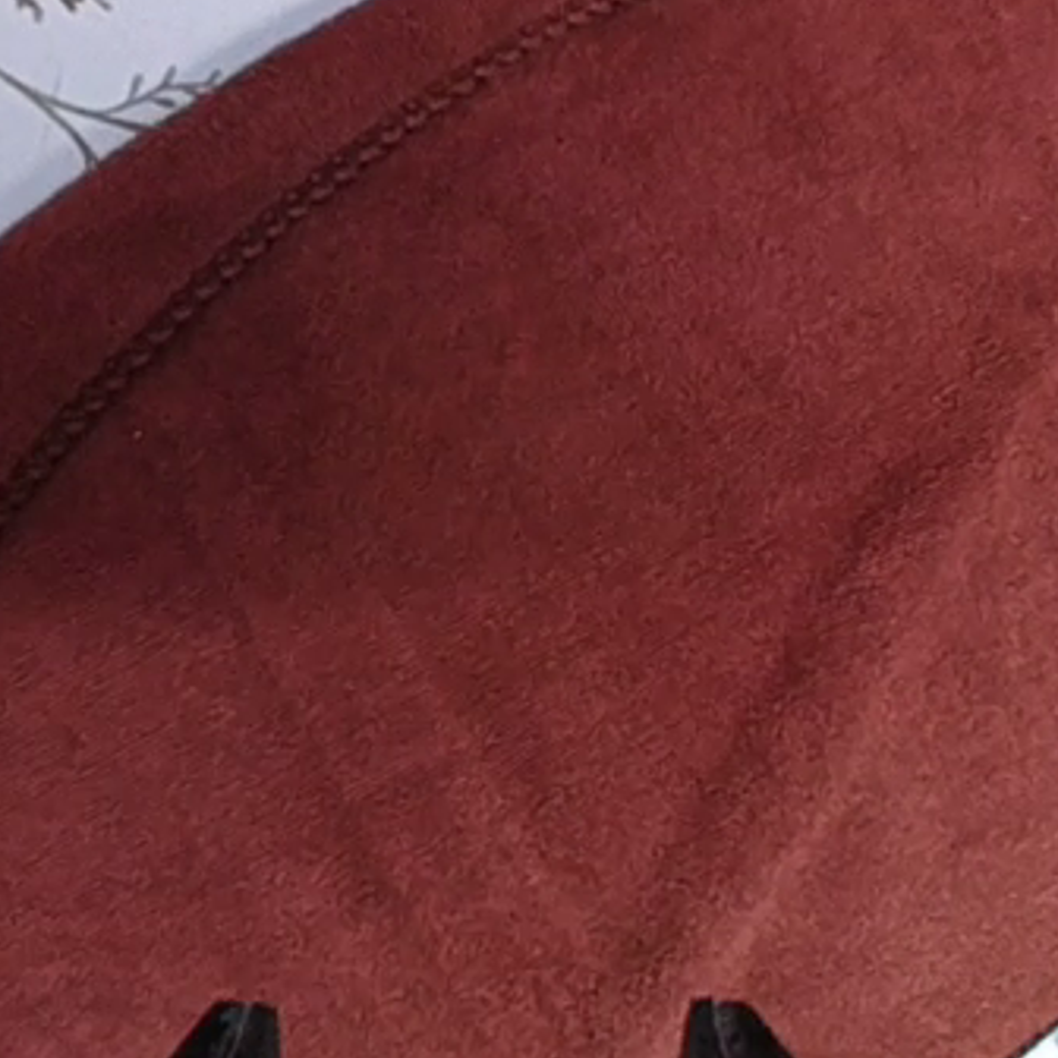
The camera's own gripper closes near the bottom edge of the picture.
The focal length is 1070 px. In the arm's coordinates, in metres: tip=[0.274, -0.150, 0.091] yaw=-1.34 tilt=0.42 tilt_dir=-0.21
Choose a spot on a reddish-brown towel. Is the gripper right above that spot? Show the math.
Reddish-brown towel: at (757, 451)
Going straight down, the gripper lands at: (386, 773)
Offset right in the image ≈ 0.067 m
Offset up in the image ≈ 0.055 m
Image right, in the arm's axes = (cos(yaw), sin(yaw)) = (cos(-1.34), sin(-1.34)) = (0.229, -0.973)
Image up, in the arm's axes = (-sin(yaw), cos(yaw)) = (0.973, 0.229)
Move = offset right × image right + offset up × image up = 0.067 × (0.229, -0.973) + 0.055 × (0.973, 0.229) = (0.069, -0.053) m
Goal = tip + move = (0.274, -0.150) + (0.069, -0.053) = (0.343, -0.203) m
Distance to move = √(0.069² + (-0.053)²) = 0.087 m
Lined up (within 0.02 m)? 0.087 ≥ 0.02, so no
